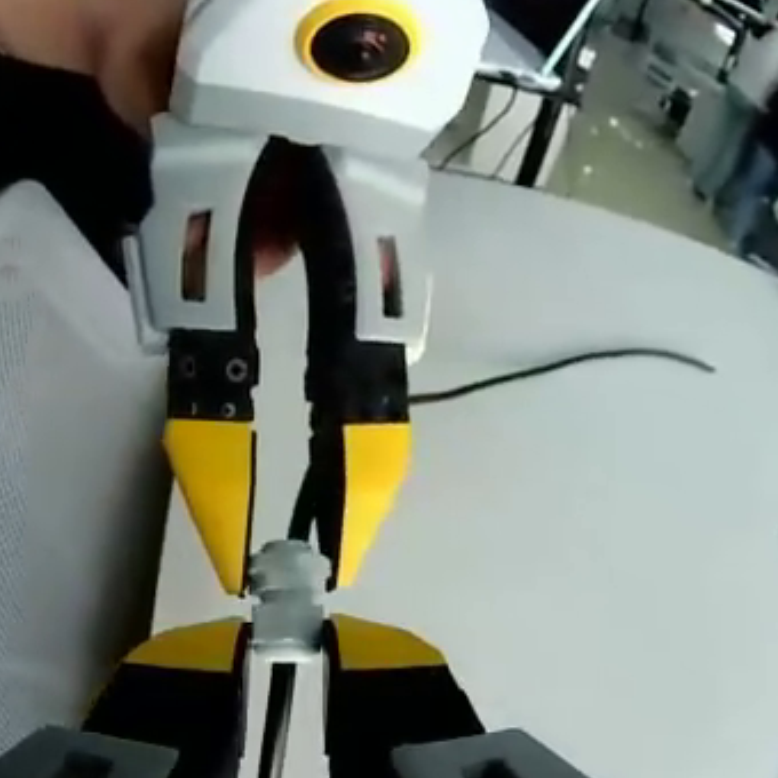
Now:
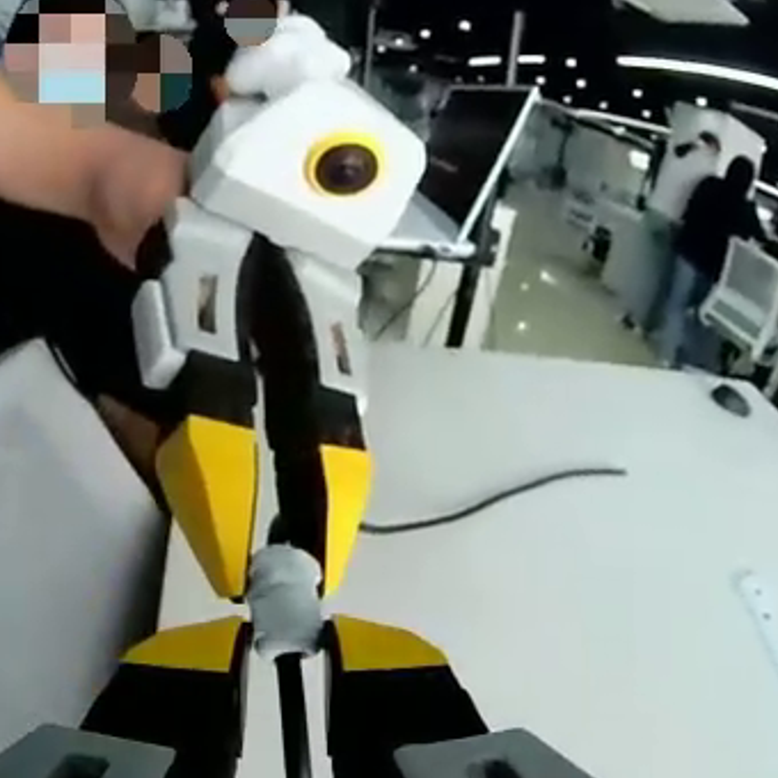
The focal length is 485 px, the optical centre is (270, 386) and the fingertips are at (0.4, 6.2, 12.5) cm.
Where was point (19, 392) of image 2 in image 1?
[9, 243]
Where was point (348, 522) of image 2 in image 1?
[370, 516]
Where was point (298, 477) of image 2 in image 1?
[324, 449]
